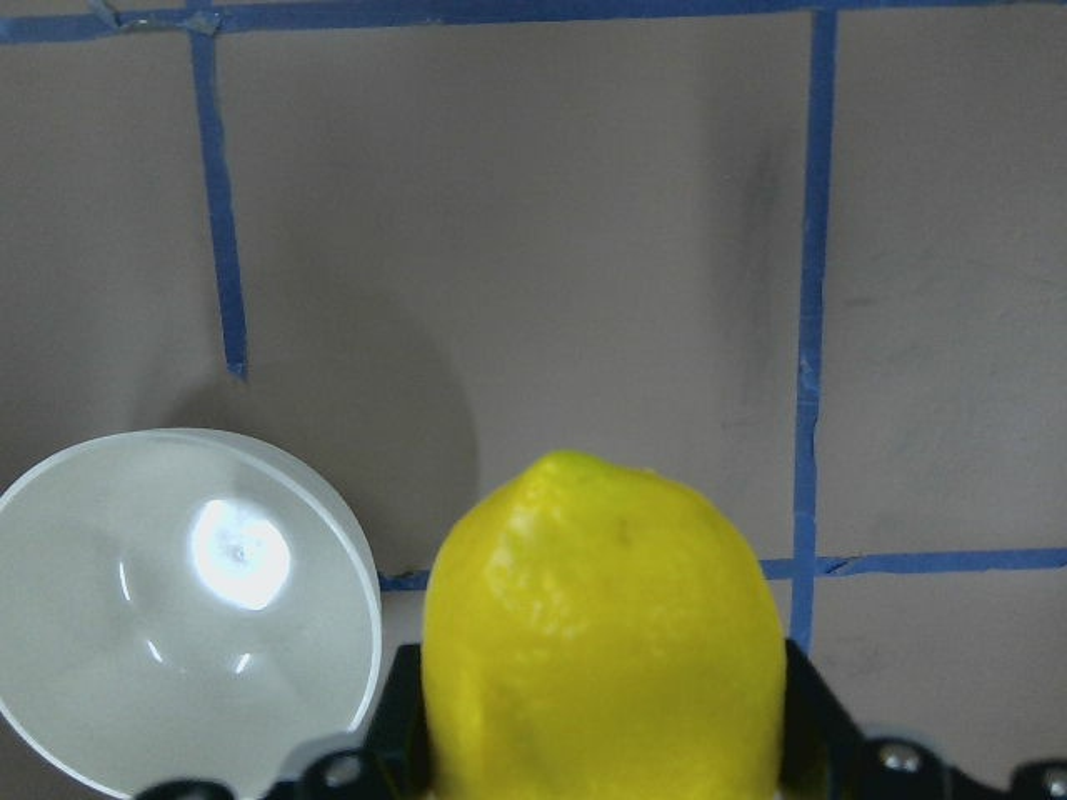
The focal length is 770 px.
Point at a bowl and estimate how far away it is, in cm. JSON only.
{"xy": [190, 604], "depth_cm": 36.0}
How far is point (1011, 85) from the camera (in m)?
0.304
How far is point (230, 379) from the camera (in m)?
0.334
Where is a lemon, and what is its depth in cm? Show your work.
Pixel: (606, 645)
Edges: (425, 625), (779, 625)
Size in pixels = 779 - 425 = 354 px
Real size: about 6.6 cm
Distance from the camera = focal length * real size / size in pixels = 770 * 6.6 / 354 = 14.4 cm
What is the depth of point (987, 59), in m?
0.302
